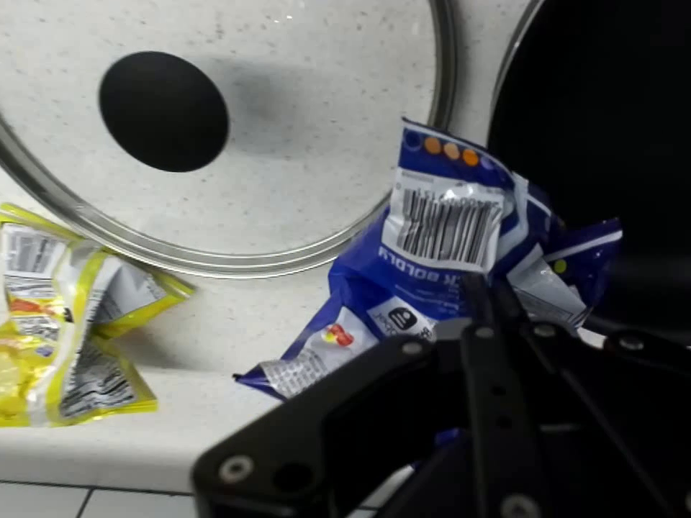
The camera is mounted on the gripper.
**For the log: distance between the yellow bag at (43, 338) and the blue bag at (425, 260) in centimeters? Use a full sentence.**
In the real scene, the yellow bag at (43, 338) and the blue bag at (425, 260) are separated by 29.6cm, point to point.

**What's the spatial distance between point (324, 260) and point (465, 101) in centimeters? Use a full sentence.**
distance from point (324, 260) to point (465, 101) is roughly 14.5cm

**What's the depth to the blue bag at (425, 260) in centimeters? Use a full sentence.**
The blue bag at (425, 260) lies at roughly 16.7cm from the camera.

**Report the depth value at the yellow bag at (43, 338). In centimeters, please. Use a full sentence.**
The range from the camera to the yellow bag at (43, 338) is 35.8cm.

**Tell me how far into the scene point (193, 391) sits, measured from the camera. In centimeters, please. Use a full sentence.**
The camera sees point (193, 391) at a depth of 47.9cm.

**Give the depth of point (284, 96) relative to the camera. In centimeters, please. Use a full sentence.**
The distance between the lens and point (284, 96) is 30.7cm.

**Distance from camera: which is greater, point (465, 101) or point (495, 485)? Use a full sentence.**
Given point (465, 101) and point (495, 485), the farther one from the lens is point (465, 101).

